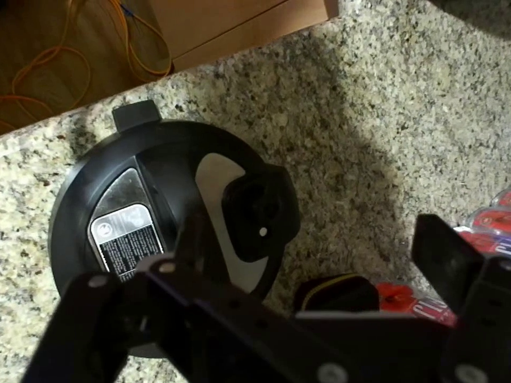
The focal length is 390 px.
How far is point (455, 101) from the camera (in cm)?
54.3
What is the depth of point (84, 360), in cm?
8.0
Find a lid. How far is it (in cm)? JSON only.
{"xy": [177, 175], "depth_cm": 30.4}
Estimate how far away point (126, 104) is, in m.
0.333
